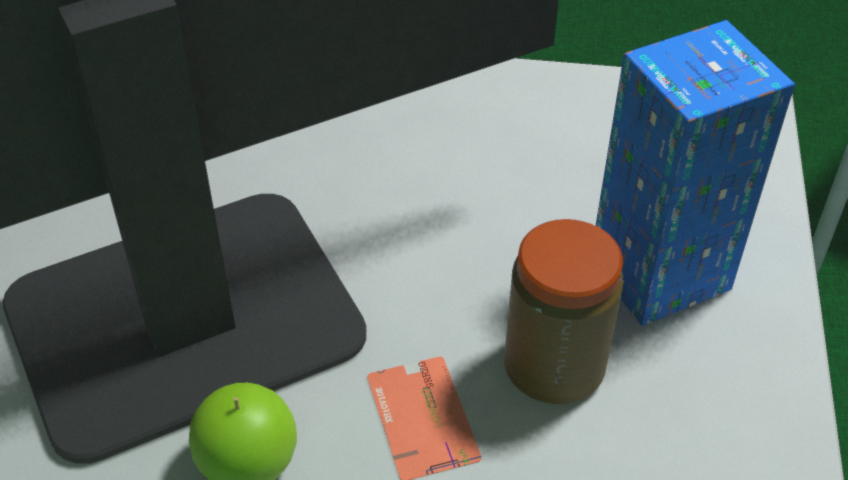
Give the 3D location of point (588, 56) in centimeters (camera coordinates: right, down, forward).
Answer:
(33.1, -36.9, 237.6)

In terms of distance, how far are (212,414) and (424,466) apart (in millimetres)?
139

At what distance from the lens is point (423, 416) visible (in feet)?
2.53

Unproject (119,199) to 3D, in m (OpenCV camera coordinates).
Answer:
(-0.175, -0.023, 0.680)

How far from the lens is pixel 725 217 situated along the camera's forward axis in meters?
0.77

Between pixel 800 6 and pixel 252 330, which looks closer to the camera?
pixel 252 330

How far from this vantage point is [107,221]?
889 mm

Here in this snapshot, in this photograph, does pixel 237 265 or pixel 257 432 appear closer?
pixel 257 432

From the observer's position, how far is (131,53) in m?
0.62

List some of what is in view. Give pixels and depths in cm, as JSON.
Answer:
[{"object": "jar", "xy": [562, 310], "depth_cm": 70.7}, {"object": "card", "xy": [423, 418], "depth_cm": 77.1}]

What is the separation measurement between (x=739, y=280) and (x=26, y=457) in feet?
1.65

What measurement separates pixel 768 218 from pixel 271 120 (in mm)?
395

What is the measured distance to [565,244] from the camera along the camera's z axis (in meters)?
0.72

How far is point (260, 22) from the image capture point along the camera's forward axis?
0.68 m

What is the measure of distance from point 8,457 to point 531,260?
0.35 meters

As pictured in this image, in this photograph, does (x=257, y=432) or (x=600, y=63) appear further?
(x=600, y=63)

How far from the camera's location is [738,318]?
0.83 m

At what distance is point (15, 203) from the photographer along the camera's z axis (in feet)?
2.23
